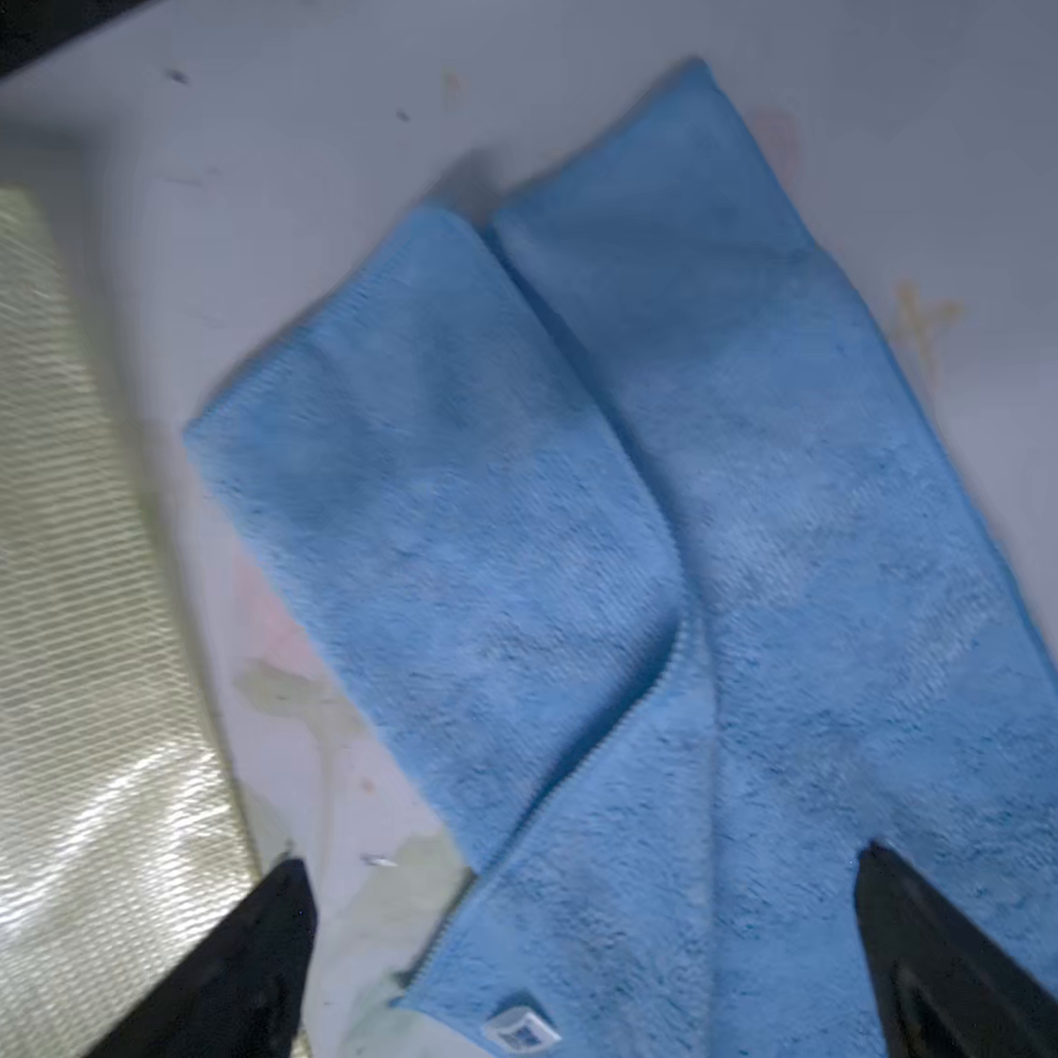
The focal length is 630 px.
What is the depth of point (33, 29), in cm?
16.7
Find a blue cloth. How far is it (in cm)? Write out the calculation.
Location: (582, 478)
Opposite edges: (423, 792), (965, 497)
Size in the image = sqrt((965 - 423)^2 + (792 - 497)^2) = 617 px
Physical size: about 19.2 cm
Depth = focal length * physical size / size in the image = 630 * 19.2 / 617 = 19.6 cm
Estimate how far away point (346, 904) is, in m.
0.212
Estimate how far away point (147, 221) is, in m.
0.196
